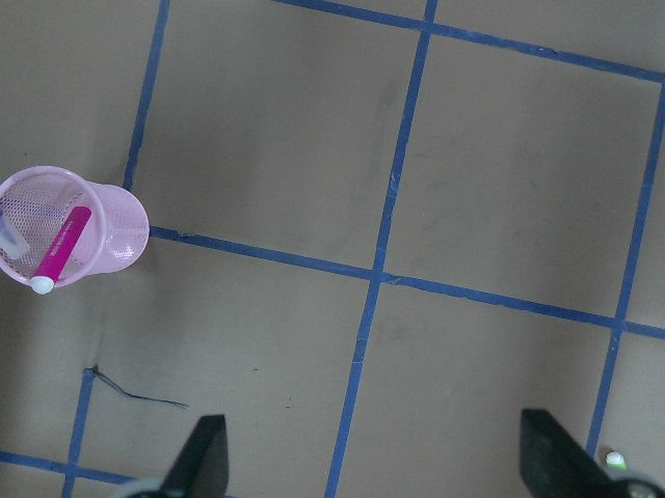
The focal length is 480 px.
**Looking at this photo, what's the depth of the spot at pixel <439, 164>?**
Estimated at 454mm.

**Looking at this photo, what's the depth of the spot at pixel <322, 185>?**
Estimated at 454mm.

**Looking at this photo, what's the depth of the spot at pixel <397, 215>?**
Estimated at 455mm.

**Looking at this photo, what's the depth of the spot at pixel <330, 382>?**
Estimated at 458mm.

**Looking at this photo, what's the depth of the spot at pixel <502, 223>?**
Estimated at 457mm.

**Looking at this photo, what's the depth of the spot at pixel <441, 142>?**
Estimated at 454mm.

